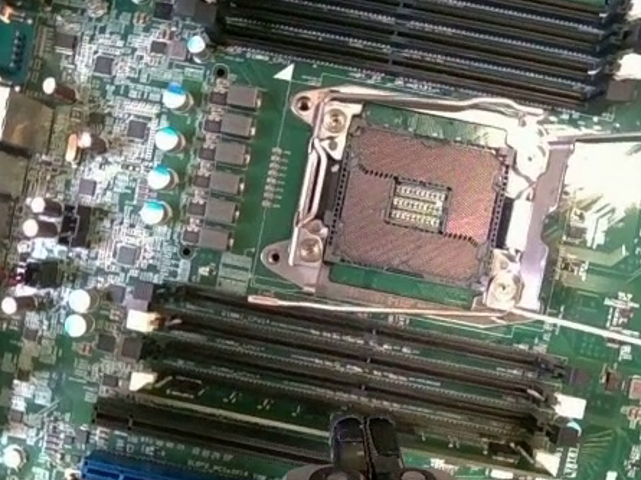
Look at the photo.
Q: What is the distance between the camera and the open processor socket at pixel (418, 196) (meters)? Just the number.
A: 0.203
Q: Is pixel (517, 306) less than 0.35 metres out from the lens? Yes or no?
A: Yes.
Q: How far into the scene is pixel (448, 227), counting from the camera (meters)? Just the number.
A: 0.202
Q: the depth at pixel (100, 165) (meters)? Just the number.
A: 0.209
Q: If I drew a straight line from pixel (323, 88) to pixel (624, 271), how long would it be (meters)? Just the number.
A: 0.126
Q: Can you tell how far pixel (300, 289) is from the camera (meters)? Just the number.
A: 0.204
